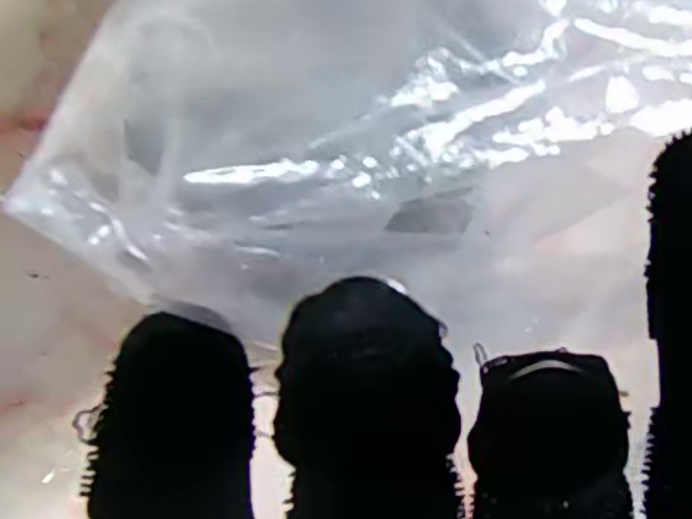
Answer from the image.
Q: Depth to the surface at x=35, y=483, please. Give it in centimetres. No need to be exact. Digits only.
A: 23
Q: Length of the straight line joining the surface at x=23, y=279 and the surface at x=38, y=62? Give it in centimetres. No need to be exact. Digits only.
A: 5
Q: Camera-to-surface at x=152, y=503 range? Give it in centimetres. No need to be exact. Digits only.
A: 10
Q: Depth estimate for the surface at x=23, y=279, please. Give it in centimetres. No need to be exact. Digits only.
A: 21
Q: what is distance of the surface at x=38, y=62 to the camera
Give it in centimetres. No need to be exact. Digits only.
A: 20
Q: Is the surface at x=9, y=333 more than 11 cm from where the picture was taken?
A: yes
